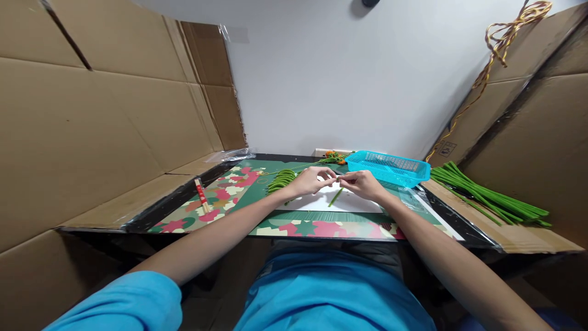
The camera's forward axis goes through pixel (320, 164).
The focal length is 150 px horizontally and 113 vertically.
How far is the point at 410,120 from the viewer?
25.91 inches

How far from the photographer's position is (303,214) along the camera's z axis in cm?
34.3

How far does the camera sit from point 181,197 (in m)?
0.38

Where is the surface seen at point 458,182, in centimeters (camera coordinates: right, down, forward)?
(47.6, 8.1, 50.9)

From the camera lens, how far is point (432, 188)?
1.633ft

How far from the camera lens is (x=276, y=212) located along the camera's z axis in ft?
1.13

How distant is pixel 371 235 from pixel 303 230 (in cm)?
14.0

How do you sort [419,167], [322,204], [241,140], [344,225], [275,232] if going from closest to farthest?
[275,232]
[344,225]
[322,204]
[419,167]
[241,140]

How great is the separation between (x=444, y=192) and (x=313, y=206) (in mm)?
428

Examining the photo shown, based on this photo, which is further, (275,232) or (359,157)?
(359,157)

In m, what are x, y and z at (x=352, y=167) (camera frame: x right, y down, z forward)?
(0.122, 0.016, 0.575)

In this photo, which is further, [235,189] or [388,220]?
[235,189]

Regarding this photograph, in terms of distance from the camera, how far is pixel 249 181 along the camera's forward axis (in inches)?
18.33

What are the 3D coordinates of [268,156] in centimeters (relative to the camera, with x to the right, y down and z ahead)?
(-25.1, -5.1, 69.6)

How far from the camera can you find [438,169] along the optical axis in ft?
1.93

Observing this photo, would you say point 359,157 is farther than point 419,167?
Yes

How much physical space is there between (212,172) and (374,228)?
54.0 cm

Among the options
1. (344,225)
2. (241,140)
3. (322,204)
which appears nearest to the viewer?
(344,225)

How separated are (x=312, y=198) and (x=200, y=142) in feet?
1.85

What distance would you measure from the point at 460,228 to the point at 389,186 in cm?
20.7

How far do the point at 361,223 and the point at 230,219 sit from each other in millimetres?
261

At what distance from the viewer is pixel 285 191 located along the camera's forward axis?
322 millimetres

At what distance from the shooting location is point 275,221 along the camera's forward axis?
1.045ft
